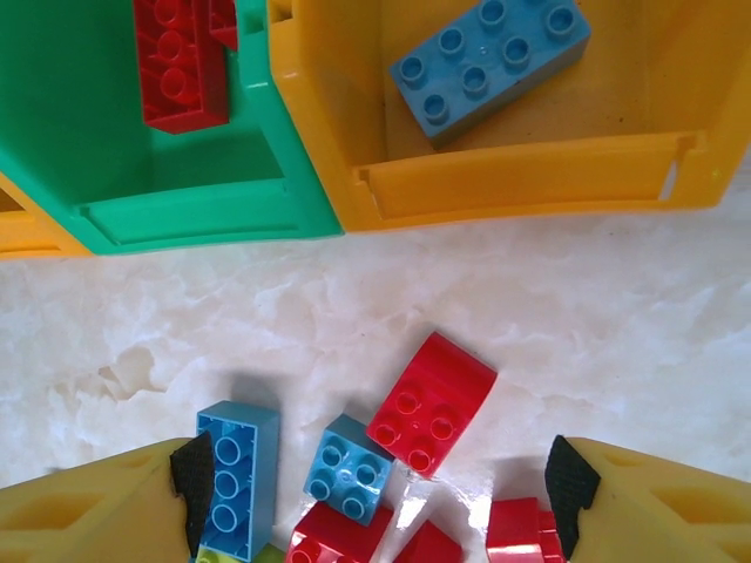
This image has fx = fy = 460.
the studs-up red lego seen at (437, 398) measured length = 50 millimetres.
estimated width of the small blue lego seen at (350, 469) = 30 millimetres.
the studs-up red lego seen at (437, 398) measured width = 31 millimetres.
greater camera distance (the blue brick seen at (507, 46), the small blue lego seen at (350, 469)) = The small blue lego.
